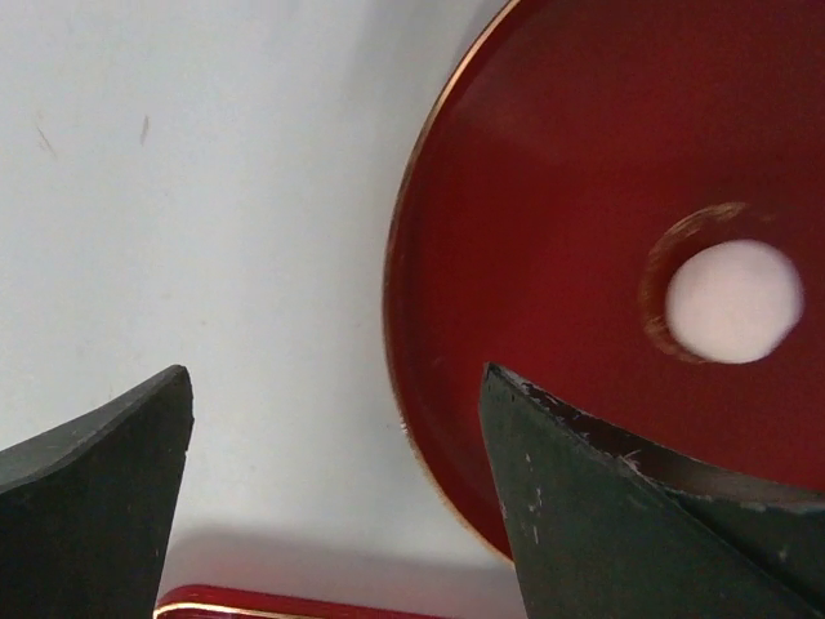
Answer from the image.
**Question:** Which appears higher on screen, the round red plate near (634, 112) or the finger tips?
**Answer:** The round red plate near (634, 112).

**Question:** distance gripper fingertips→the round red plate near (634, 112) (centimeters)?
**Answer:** Approximately 16.6cm.

